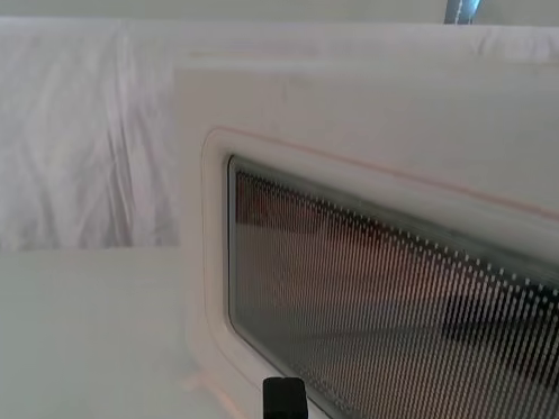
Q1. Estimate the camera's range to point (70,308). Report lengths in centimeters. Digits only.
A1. 47.8

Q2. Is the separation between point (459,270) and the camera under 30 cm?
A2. yep

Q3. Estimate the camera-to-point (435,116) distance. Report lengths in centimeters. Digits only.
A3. 15.4

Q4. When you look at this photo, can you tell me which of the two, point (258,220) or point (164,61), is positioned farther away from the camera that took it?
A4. point (164,61)

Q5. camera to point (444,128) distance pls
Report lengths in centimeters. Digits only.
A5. 15.2

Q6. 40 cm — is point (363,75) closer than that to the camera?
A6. yep

